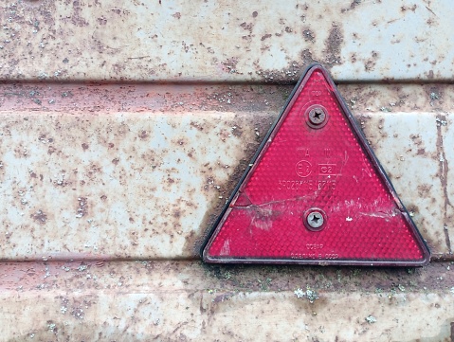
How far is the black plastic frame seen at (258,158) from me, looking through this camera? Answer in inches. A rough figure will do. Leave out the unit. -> 18
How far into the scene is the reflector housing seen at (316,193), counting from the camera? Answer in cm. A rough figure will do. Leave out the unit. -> 46
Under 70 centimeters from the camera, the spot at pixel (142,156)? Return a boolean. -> True
